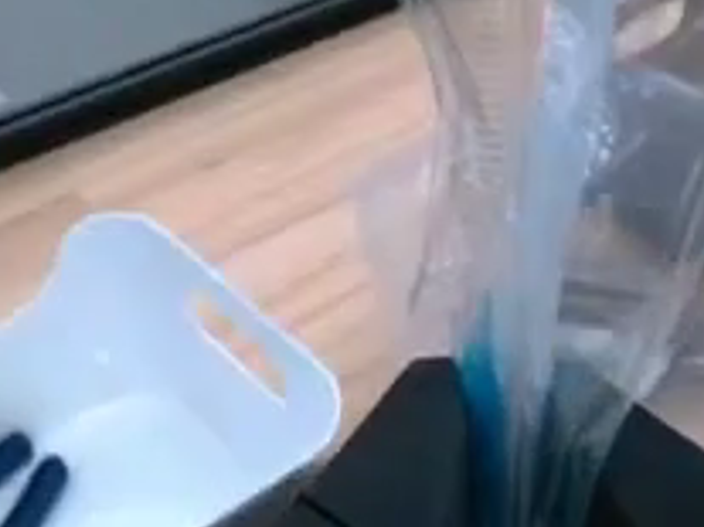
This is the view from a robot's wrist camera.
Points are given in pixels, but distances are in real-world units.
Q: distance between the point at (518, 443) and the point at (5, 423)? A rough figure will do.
34 centimeters.
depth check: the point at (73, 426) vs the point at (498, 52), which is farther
The point at (73, 426).
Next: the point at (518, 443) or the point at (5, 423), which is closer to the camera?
The point at (518, 443).
